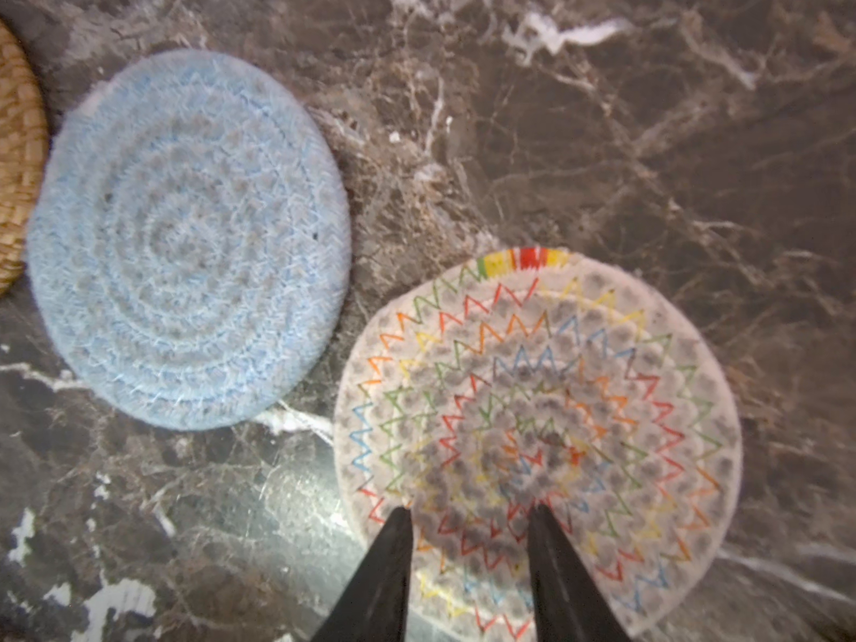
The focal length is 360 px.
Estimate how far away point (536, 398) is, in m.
0.096
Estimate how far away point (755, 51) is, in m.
0.090
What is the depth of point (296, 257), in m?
0.103
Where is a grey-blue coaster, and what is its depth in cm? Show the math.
Location: (188, 238)
Endpoints: (141, 419), (244, 62)
Apparent size = √((244 - 141)² + (419 - 62)²) = 372 px
Physical size ≈ 10.6 cm
Depth = focal length × physical size / apparent size = 360 × 10.6 / 372 = 10.3 cm
